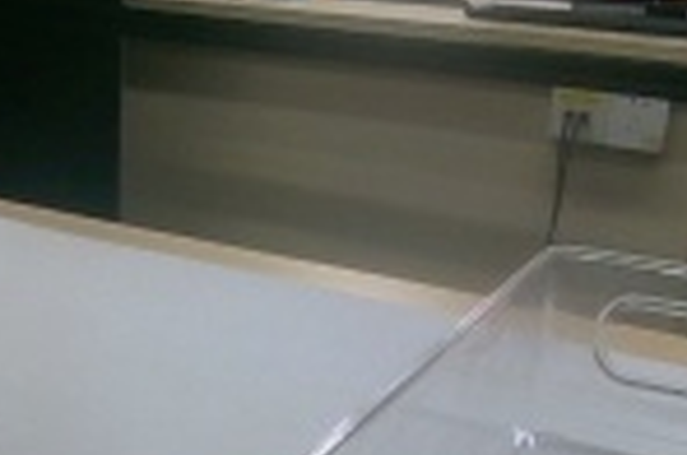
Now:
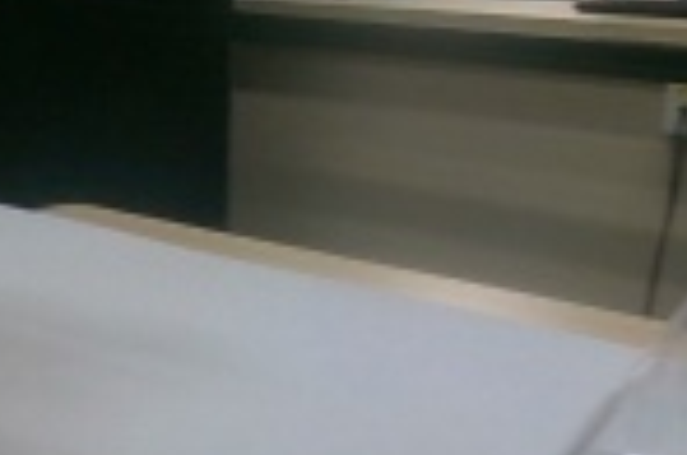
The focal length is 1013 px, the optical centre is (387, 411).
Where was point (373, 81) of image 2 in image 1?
[267, 81]
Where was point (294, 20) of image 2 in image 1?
[184, 18]
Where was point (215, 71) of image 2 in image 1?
[105, 66]
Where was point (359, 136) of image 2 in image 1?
[253, 136]
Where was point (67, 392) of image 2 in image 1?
out of view
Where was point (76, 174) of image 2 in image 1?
out of view
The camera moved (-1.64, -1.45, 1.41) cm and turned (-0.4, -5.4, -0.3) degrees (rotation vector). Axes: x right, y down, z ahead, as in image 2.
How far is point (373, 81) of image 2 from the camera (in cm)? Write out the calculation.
Match in image 1: (267, 81)
Lens distortion: small
Without the rotation = (267, 81) rotated by (0.4, 5.4, 0.3) degrees = (365, 75)
Disparity in x = 365 - 373 = -8 px, too small to triangulate
Estimated depth ~ 167.6 cm
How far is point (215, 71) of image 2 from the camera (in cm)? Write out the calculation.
Match in image 1: (105, 66)
Lens distortion: small
Without the rotation = (105, 66) rotated by (0.4, 5.4, 0.3) degrees = (207, 64)
Disparity in x = 207 - 215 = -8 px, too small to triangulate
Estimated depth ~ 141.9 cm
